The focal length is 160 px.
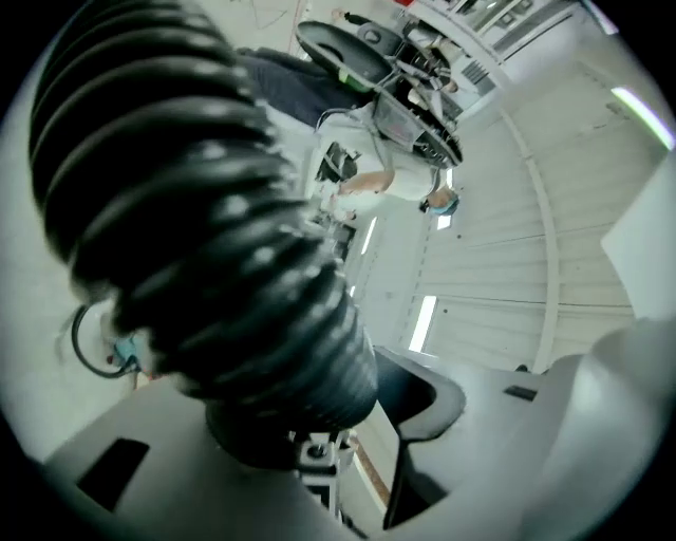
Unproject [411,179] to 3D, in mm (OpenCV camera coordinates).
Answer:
(351, -451, 693)

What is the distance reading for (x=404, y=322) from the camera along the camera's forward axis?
260.0 centimetres

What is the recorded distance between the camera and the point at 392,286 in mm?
3405

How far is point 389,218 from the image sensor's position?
476.9cm

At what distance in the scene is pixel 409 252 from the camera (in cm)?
327.3

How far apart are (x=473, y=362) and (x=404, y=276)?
2.05 metres

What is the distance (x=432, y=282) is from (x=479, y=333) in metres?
1.10

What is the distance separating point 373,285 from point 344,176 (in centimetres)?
343.8

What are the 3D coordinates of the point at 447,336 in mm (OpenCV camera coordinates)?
(1406, 876, 1793)

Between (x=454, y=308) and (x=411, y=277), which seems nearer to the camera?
(x=454, y=308)

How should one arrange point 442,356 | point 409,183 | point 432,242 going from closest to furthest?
point 409,183 → point 442,356 → point 432,242

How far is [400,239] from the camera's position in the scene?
377.3 centimetres

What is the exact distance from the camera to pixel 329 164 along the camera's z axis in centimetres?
96.3

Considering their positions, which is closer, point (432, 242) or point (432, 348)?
point (432, 348)

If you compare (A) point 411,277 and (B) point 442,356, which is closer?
(B) point 442,356

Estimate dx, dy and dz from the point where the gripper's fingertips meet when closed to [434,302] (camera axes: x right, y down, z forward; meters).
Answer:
(1.142, 0.346, 1.664)

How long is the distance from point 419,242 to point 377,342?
216.5cm

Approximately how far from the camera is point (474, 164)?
2.08 meters

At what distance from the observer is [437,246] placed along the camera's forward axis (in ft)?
8.37

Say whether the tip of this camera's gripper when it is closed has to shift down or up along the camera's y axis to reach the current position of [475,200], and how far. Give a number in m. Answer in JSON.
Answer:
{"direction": "up", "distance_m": 1.174}

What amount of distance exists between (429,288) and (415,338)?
0.97 meters

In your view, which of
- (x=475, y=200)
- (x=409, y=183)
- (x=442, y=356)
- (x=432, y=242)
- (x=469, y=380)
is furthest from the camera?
(x=432, y=242)

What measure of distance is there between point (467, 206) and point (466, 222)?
0.31 m

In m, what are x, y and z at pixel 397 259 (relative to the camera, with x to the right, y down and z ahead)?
(1.329, -0.248, 3.589)

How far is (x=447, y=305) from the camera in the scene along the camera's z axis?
199.1cm

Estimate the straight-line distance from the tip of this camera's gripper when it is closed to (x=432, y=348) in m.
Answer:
2.44
